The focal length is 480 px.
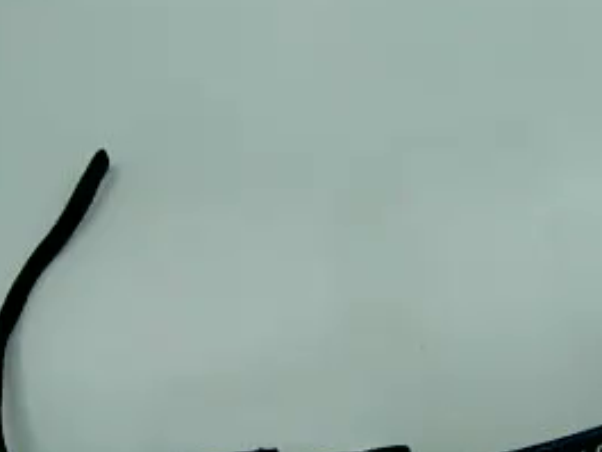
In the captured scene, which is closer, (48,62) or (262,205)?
(262,205)

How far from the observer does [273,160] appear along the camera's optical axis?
20.4 cm

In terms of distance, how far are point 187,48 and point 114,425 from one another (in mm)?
184

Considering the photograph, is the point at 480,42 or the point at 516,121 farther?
the point at 480,42

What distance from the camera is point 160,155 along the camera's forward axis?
204 millimetres

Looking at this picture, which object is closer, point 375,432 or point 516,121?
point 375,432

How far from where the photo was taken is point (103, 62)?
0.231 meters

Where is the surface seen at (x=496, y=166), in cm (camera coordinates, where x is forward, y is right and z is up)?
(20.9, 9.0, 2.8)

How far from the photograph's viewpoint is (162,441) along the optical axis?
0.151 meters

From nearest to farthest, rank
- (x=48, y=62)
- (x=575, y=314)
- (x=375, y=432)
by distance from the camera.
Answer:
1. (x=375, y=432)
2. (x=575, y=314)
3. (x=48, y=62)

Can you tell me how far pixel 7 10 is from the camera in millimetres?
258

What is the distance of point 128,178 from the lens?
0.651 ft

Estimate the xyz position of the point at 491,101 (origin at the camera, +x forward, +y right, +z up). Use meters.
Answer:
(0.228, 0.098, 0.065)

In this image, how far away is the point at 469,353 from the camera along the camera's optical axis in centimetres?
16.9

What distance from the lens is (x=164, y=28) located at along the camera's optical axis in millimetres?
243

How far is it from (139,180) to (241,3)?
0.127 m

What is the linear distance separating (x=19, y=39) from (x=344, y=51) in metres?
0.195

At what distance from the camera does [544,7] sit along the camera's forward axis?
27.5 cm

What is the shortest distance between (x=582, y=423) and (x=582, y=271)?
67 mm

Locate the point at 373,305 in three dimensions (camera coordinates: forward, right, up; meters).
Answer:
(0.177, 0.027, -0.030)

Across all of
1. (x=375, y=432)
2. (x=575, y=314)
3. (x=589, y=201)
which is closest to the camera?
(x=375, y=432)

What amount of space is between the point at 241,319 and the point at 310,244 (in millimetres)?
40

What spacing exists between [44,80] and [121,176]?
0.088m
